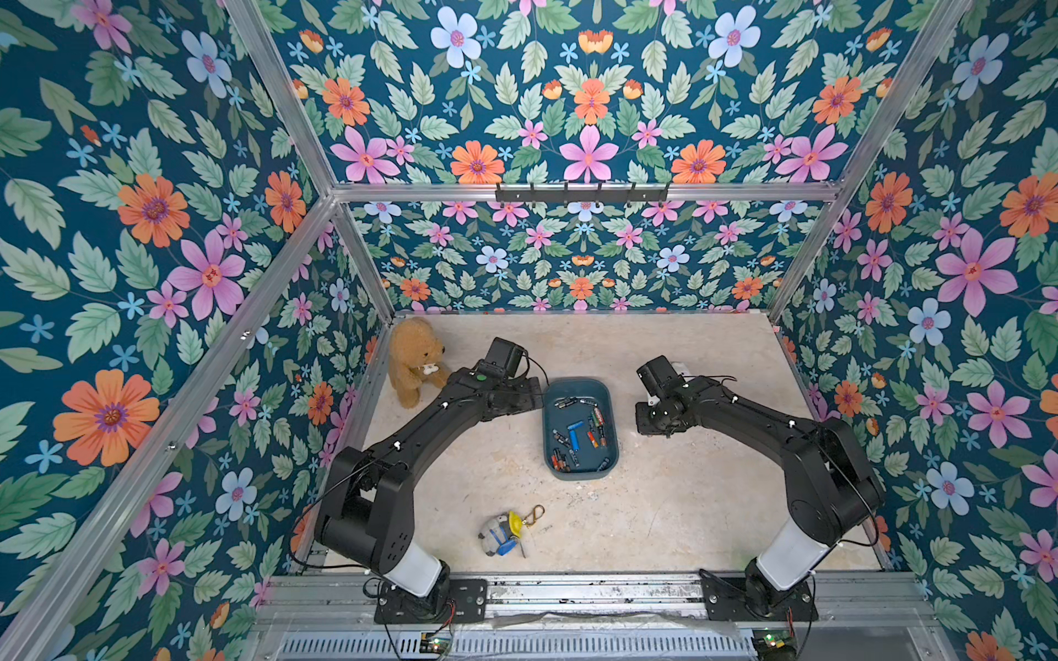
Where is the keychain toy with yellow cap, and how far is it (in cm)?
(500, 535), 78.7 cm
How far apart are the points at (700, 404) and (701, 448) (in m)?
0.37
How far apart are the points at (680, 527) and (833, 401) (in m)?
0.52
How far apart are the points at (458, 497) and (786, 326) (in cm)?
104.1
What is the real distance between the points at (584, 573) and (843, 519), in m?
0.50
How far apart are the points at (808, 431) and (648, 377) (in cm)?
30.3
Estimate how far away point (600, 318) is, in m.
1.23
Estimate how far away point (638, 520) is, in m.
0.85
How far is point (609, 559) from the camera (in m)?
0.80
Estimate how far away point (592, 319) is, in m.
1.23
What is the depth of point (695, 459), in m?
0.94
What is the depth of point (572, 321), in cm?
121.8
